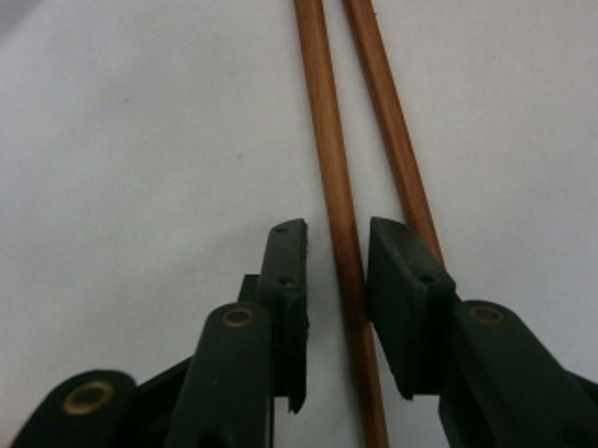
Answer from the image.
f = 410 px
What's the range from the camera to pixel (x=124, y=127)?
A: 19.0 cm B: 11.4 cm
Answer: B
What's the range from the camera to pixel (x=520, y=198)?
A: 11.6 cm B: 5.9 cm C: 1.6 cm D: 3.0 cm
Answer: A
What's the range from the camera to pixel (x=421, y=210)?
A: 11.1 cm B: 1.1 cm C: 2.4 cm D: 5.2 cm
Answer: A
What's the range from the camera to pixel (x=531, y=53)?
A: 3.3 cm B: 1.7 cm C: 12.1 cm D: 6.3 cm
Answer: C
